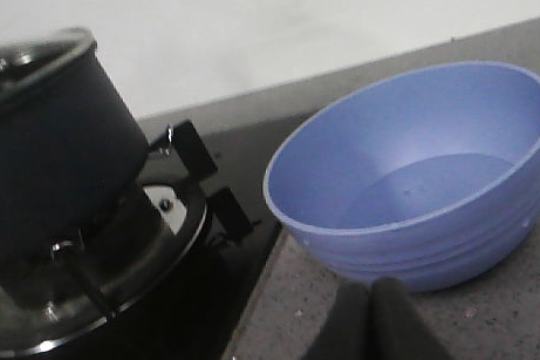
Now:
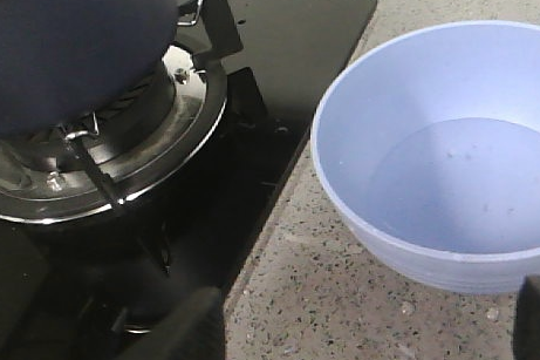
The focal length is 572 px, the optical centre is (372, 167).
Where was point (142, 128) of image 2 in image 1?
[129, 248]
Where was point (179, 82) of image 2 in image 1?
[164, 210]
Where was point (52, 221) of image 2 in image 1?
[50, 345]
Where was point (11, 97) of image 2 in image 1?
[1, 221]
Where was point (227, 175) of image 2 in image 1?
[211, 270]
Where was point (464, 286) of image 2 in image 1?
[418, 264]
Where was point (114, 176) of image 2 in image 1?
[105, 292]
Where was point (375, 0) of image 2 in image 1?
hidden
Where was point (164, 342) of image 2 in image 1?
on the gripper
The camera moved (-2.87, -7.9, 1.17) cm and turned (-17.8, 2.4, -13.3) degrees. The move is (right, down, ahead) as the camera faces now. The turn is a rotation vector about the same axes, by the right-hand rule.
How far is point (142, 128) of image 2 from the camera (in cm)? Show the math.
In image 1: (129, 248)
Lens distortion: small
With the camera's turn undone = (129, 248) rotated by (17.8, -2.4, 13.3) degrees = (103, 6)
Disparity in y = 6 - 128 = -122 px
Pixels from centre = 6 - 167 = -161 px
Depth = (focal length * move down - pixels from centre * move ahead) / disparity = (572 * (-7.9) - (-161) * 1.17) / (-122) = (-4518.8 - (-188.37)) / (-122) = -4330.43 / (-122) = 35.5 cm
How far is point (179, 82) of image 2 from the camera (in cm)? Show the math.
In image 1: (164, 210)
Lens distortion: small
With the camera's turn undone = (164, 210) rotated by (17.8, -2.4, 13.3) degrees = (144, -25)
Disparity in y = -25 - 82 = -107 px
Pixels from centre = -25 - 167 = -192 px
Depth = (focal length * move down - pixels from centre * move ahead) / disparity = (572 * (-7.9) - (-192) * 1.17) / (-107) = (-4518.8 - (-224.64)) / (-107) = -4294.16 / (-107) = 40.1 cm
